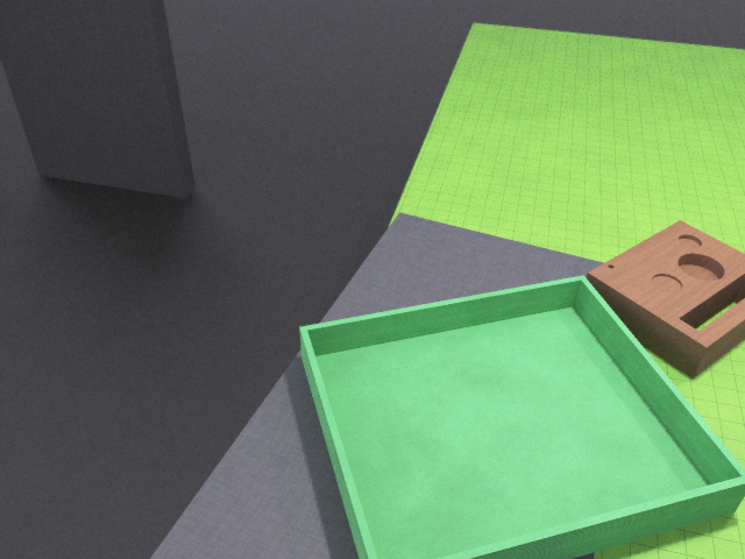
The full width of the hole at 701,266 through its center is 0.049 meters.
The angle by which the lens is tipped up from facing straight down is 51 deg.
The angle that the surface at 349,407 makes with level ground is 0 deg.
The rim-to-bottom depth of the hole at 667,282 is 0.003 meters.
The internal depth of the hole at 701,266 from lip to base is 0.016 meters.
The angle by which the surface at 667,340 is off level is 90 deg.
